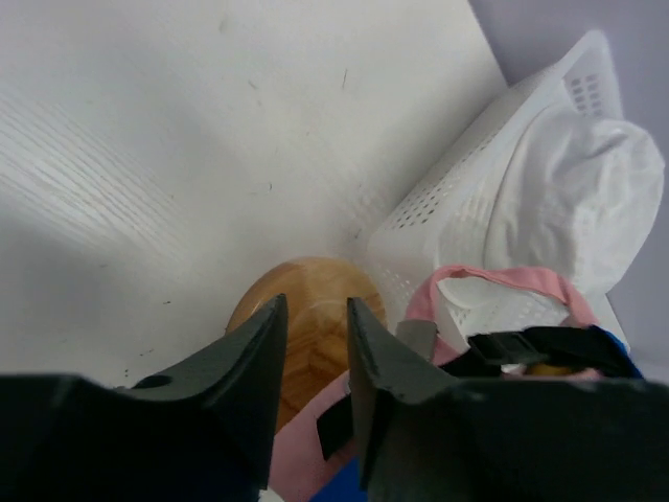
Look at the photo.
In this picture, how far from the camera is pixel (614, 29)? about 38.4 centimetres
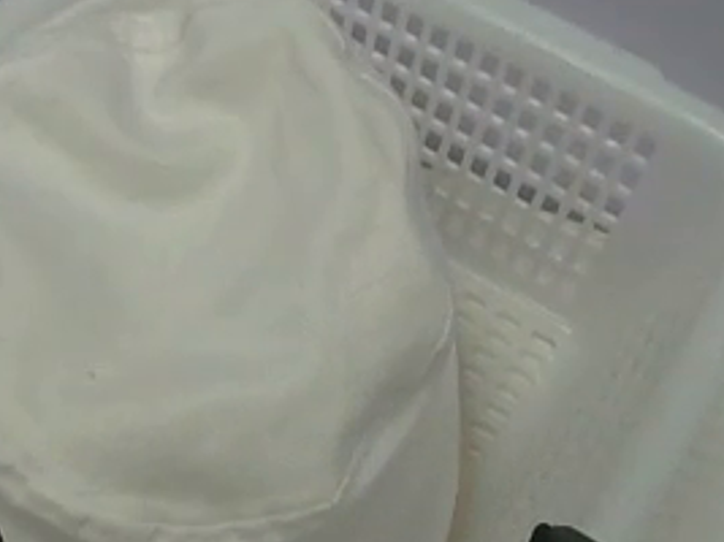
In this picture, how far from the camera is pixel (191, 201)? about 27.5 centimetres
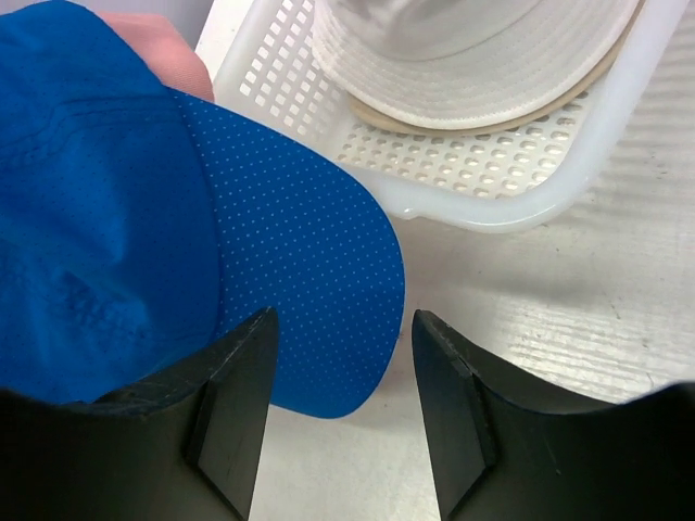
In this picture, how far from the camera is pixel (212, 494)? about 8.0 centimetres
